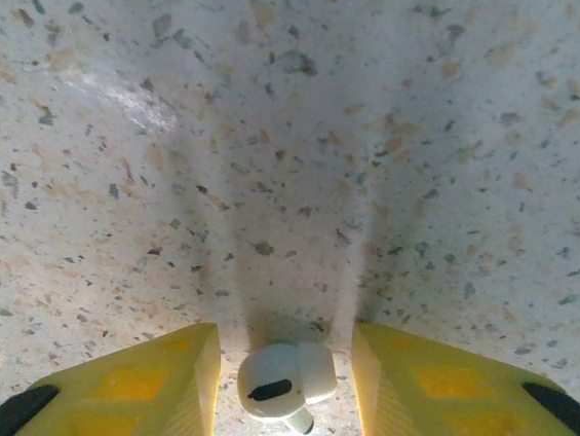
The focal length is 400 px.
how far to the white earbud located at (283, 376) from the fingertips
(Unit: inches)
0.3
